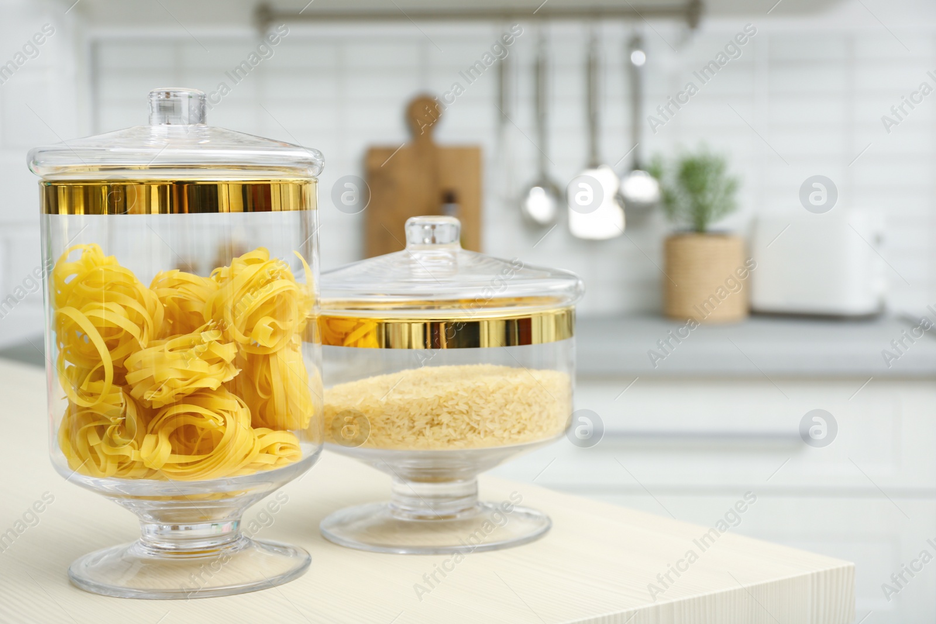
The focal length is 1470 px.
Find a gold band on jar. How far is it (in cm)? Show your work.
Pixel: (176, 196)
Opposite edges: (41, 198), (315, 195)
Size in the image = √((315 - 41)² + (198 - 195)²) = 274 px
Actual size ≈ 13.9 cm
Depth = focal length · actual size / size in the image = 1470 · 13.9 / 274 = 74.6 cm
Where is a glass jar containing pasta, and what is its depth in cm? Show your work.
Pixel: (182, 343)
Opposite edges: (171, 89), (194, 594)
Size in the image = √((194 - 171)² + (594 - 89)²) = 506 px
Actual size ≈ 25.8 cm
Depth = focal length · actual size / size in the image = 1470 · 25.8 / 506 = 75.0 cm
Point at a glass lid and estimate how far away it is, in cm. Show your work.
Pixel: (174, 150)
Opposite edges: (31, 150), (317, 150)
Size in the image = 317 - 31 = 286 px
Actual size ≈ 14.8 cm
Depth = focal length · actual size / size in the image = 1470 · 14.8 / 286 = 76.1 cm
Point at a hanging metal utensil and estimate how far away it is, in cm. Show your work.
Pixel: (596, 178)
Opposite edges: (592, 26), (596, 240)
Size in the image = √((596 - 592)² + (240 - 26)²) = 214 px
Actual size ≈ 34.7 cm
Depth = focal length · actual size / size in the image = 1470 · 34.7 / 214 = 238.4 cm
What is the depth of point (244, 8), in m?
2.38
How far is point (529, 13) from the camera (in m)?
2.36
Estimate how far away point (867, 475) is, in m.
1.88
